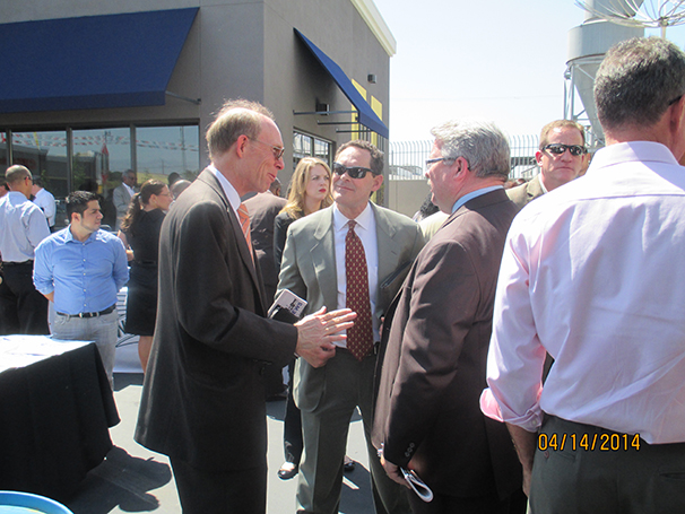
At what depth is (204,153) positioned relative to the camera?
8.46 metres

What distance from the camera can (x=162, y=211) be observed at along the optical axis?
4566 millimetres

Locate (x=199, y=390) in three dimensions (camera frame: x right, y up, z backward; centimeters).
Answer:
(-51, -48, -169)

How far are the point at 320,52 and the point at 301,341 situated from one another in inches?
385

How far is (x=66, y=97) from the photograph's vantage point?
778 cm

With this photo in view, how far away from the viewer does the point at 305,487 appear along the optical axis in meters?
2.38

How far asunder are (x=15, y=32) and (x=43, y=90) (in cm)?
207

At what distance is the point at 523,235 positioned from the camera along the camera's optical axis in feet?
3.82

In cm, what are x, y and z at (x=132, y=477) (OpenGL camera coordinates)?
(-139, -146, -311)

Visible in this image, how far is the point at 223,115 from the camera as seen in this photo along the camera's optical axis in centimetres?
193

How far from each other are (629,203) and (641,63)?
33 cm

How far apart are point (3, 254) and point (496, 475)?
5.53 metres

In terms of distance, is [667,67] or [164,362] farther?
[164,362]

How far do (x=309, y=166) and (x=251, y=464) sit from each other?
100 inches

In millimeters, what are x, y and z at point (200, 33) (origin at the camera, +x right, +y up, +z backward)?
(-2527, 3986, -8367)

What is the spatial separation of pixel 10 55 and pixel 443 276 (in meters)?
10.3

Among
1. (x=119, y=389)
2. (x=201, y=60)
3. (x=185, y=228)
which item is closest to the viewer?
(x=185, y=228)

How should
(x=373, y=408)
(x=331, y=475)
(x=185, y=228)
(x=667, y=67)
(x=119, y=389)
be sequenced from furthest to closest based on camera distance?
(x=119, y=389) > (x=331, y=475) > (x=373, y=408) > (x=185, y=228) > (x=667, y=67)

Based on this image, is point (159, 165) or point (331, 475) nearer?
point (331, 475)

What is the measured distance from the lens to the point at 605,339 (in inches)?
41.4

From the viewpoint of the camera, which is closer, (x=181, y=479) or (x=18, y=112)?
(x=181, y=479)

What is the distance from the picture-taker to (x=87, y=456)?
3020 mm

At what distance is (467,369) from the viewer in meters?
1.58
